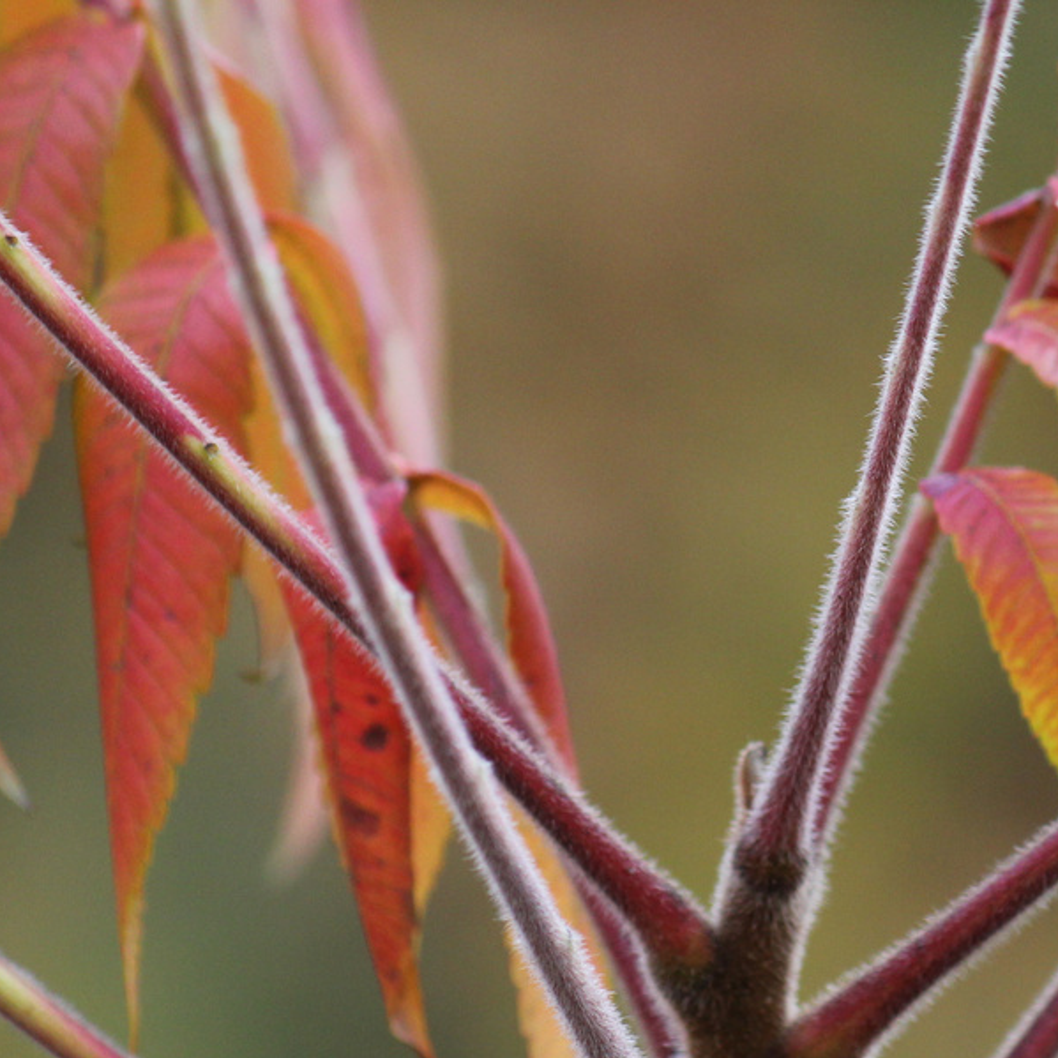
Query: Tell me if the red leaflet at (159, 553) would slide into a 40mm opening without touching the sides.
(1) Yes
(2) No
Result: 1
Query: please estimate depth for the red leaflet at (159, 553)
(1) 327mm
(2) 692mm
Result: 1
